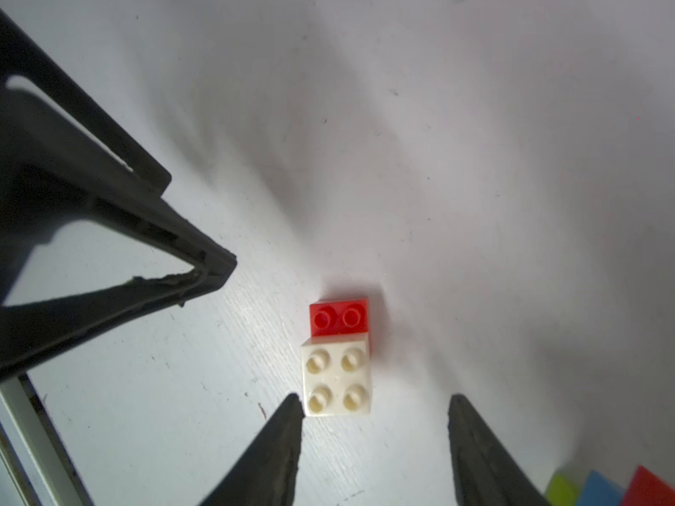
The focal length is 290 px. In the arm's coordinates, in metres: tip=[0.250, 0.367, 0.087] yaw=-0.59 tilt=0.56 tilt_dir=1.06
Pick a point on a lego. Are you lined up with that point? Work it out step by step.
Lego: at (335, 355)
Spot straight below the gripper: (373, 370)
Offset right in the image ~ -0.018 m
Offset up in the image ~ 0.007 m
Image right, in the arm's axes = (cos(yaw), sin(yaw)) = (cos(-0.59), sin(-0.59)) = (0.831, -0.556)
Image up, in the arm's axes = (-sin(yaw), cos(yaw)) = (0.556, 0.831)
Move = offset right * image right + offset up * image up = -0.018 * (0.831, -0.556) + 0.007 * (0.556, 0.831) = (-0.011, 0.016) m
Target = tip + move = (0.250, 0.367) + (-0.011, 0.016) = (0.239, 0.383) m
Length of the move = sqrt((-0.011)**2 + 0.016**2) = 0.019 m
Lined up (within 0.02 m)? 0.019 < 0.02, so yes
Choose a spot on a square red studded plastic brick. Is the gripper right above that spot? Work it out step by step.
Square red studded plastic brick: at (341, 318)
Spot straight below the gripper: (373, 370)
Offset right in the image ~ -0.018 m
Offset up in the image ~ 0.020 m
Image right, in the arm's axes = (cos(yaw), sin(yaw)) = (cos(-0.59), sin(-0.59)) = (0.831, -0.556)
Image up, in the arm's axes = (-sin(yaw), cos(yaw)) = (0.556, 0.831)
Move = offset right * image right + offset up * image up = -0.018 * (0.831, -0.556) + 0.020 * (0.556, 0.831) = (-0.004, 0.027) m
Target = tip + move = (0.250, 0.367) + (-0.004, 0.027) = (0.246, 0.394) m
Length of the move = sqrt((-0.004)**2 + 0.027**2) = 0.027 m
Lined up (within 0.02 m)? 0.027 >= 0.02, so no
